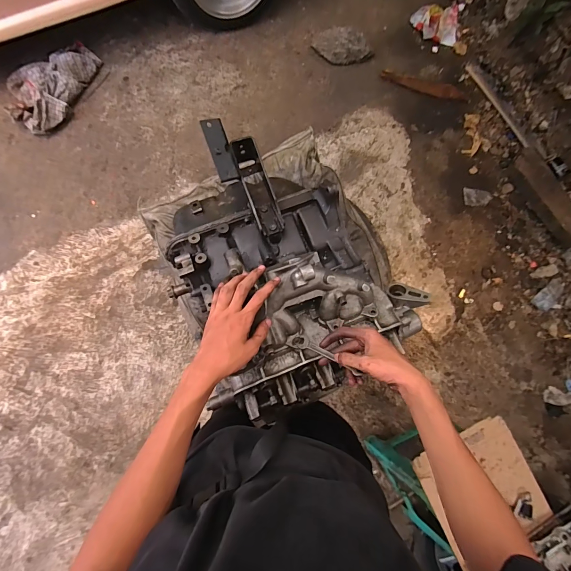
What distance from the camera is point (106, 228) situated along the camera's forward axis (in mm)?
1322

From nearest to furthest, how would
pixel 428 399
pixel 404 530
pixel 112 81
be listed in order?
pixel 428 399, pixel 404 530, pixel 112 81

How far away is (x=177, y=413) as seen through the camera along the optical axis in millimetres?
398

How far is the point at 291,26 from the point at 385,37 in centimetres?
44.9

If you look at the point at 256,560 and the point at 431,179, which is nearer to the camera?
the point at 256,560

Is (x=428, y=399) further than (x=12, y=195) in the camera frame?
No

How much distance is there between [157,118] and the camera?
1390 mm

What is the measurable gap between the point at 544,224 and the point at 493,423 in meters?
0.95

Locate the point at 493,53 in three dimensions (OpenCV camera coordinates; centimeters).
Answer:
(93.9, -104.5, 144.3)

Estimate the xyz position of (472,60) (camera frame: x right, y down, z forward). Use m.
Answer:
(0.854, -1.026, 1.461)

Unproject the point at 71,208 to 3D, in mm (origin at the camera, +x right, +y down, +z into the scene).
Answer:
(-883, -318, 1321)

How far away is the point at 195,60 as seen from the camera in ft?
4.71

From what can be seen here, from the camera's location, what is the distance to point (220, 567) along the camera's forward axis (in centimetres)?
24.6

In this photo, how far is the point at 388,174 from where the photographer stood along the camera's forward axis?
55.95 inches

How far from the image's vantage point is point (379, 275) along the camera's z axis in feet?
2.65

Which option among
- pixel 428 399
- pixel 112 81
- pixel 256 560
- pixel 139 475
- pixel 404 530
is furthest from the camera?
pixel 112 81

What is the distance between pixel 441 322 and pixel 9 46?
6.889 ft

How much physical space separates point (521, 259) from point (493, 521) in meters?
1.33

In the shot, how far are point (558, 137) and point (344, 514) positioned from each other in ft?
5.80

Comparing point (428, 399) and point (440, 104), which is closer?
point (428, 399)

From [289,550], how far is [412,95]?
174.0 centimetres

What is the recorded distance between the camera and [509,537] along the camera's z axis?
0.35 meters

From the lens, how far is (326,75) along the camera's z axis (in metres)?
1.49
